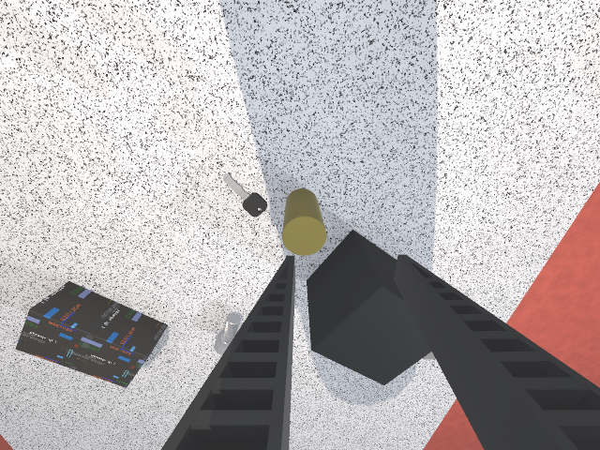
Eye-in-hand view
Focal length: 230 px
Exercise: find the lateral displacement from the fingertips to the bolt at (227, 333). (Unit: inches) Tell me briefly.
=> In the left-right direction, the bolt at (227, 333) is displaced from the claw by 4.4in left.
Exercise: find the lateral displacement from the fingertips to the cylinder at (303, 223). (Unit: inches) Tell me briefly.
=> In the left-right direction, the cylinder at (303, 223) is displaced from the claw by 1.0in left.
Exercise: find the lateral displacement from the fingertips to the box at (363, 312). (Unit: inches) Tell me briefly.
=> In the left-right direction, the box at (363, 312) is displaced from the claw by 0.7in right.
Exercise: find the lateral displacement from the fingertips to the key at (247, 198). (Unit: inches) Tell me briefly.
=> In the left-right direction, the key at (247, 198) is displaced from the claw by 3.0in left.
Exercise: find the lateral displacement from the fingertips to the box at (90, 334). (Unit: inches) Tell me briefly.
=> In the left-right direction, the box at (90, 334) is displaced from the claw by 9.3in left.
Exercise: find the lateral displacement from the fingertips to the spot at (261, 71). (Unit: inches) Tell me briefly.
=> In the left-right direction, the spot at (261, 71) is displaced from the claw by 2.3in left.
